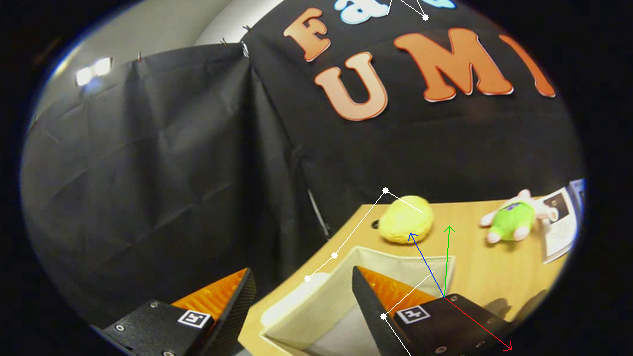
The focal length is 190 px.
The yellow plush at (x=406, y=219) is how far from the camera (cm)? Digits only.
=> 47.7
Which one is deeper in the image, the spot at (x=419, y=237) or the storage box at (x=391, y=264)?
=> spot at (x=419, y=237)
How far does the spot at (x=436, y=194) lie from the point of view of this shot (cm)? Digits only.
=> 67.4
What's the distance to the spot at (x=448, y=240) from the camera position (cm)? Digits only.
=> 42.9
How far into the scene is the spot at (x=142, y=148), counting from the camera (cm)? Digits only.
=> 56.5
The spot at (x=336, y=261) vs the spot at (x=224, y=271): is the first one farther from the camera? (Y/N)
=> N.
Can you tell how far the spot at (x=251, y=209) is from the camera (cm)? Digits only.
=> 85.3
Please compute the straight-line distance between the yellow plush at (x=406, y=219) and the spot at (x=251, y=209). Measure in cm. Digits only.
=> 66.3
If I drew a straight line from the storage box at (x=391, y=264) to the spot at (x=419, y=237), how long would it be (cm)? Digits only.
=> 21.7
